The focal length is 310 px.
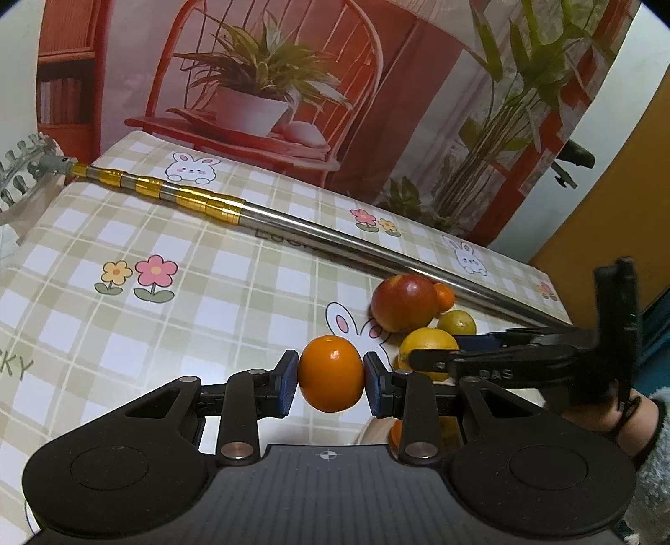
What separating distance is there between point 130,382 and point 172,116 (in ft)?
1.75

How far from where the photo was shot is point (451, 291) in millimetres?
365

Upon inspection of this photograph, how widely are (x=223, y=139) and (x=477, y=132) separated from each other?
53.7 centimetres

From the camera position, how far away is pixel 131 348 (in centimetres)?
20.6

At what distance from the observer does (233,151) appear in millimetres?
579

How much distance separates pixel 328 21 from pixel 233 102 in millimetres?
234

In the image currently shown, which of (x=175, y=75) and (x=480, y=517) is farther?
(x=175, y=75)

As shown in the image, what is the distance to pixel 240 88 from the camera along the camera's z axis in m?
0.48

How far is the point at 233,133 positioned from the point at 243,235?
1.118 feet

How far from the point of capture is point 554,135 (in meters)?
0.55

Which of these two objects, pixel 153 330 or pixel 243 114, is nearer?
pixel 153 330

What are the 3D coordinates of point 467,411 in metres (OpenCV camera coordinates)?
(0.040, 0.037, 0.078)

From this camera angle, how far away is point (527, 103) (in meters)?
0.50

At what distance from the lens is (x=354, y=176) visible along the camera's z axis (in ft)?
2.16

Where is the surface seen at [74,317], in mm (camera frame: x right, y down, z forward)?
(-212, 28, 196)

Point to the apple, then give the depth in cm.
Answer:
(404,302), 29.0 cm

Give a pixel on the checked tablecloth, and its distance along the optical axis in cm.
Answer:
[209, 302], 26.4 cm

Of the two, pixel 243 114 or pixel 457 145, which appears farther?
pixel 457 145

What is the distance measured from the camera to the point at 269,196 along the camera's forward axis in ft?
1.32

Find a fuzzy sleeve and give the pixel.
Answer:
(648, 452)
